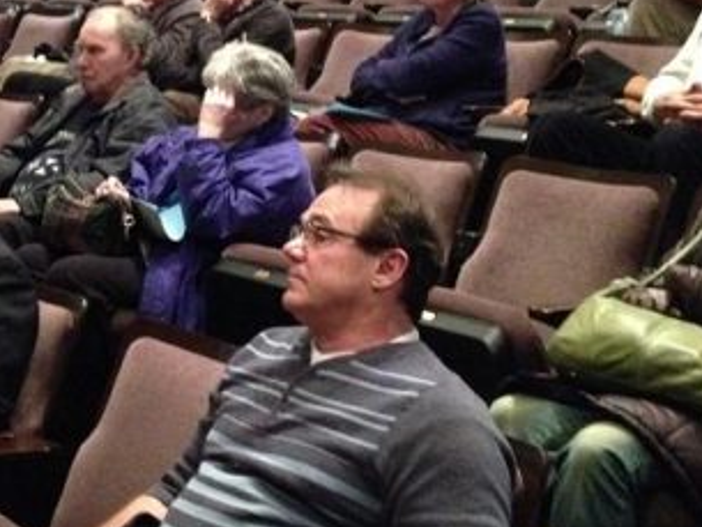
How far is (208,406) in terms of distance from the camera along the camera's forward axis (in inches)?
65.2

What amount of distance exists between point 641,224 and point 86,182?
1075mm

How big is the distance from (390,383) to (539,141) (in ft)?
3.94

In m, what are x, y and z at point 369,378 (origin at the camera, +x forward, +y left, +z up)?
(1.48, -0.02, -0.12)

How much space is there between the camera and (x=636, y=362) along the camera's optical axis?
1810mm

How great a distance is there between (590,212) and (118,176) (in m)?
0.98

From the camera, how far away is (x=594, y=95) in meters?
2.74

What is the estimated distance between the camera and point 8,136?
3406 mm

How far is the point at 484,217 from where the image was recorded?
2827 millimetres

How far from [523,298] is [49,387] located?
78cm

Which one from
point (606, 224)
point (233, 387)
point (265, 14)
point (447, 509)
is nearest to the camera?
point (447, 509)

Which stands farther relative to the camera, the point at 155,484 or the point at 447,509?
the point at 155,484

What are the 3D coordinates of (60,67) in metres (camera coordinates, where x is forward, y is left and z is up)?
(3.82, 0.81, 0.54)

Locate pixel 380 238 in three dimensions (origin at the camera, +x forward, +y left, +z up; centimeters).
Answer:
(153, -3, 3)

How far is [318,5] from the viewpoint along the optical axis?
483 centimetres

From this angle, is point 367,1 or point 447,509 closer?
point 447,509

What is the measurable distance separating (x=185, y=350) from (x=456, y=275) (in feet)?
3.22

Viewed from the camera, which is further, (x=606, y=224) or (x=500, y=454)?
(x=606, y=224)

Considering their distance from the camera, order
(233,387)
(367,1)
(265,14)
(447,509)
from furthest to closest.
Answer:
(367,1), (265,14), (233,387), (447,509)

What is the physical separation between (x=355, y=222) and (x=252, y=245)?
0.92m

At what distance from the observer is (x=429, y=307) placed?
206 cm

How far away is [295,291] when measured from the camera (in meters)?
1.53

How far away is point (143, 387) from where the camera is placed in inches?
70.3
